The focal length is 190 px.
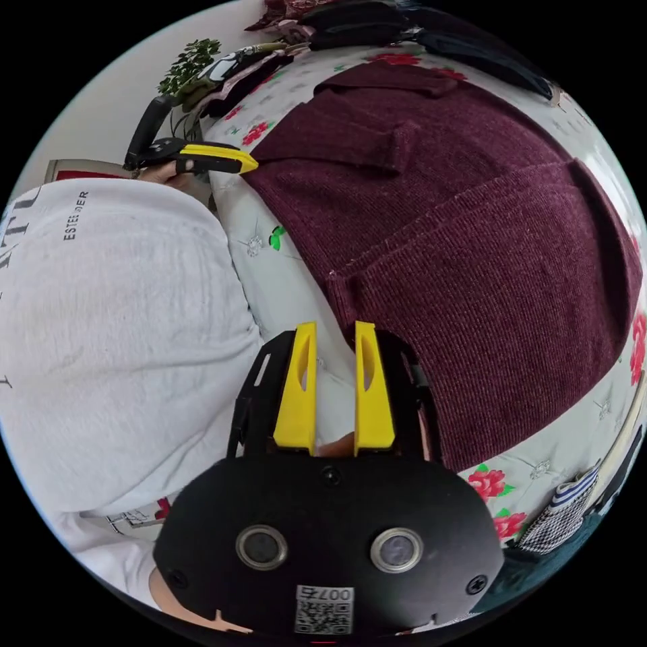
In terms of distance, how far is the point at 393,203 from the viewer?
166mm

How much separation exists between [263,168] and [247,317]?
0.262 m

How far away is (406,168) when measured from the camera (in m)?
0.156

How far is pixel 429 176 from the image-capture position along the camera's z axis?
147mm

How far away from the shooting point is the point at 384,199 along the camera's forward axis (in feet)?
0.554

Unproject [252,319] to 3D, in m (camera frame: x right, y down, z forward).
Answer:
(-0.113, -0.016, 0.282)

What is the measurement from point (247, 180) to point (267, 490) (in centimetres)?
40.3

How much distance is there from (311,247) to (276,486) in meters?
0.221

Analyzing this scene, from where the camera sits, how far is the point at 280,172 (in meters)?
0.228

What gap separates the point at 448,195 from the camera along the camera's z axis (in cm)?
13.9

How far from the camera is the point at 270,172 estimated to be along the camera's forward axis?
23.9cm

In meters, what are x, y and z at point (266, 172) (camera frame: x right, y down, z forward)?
(-0.098, -0.264, 0.243)

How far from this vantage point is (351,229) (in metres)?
0.191

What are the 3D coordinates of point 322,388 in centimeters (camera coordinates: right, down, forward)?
(-0.3, 7.5, 23.5)

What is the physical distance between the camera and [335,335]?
0.222m

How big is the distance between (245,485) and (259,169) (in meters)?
0.402
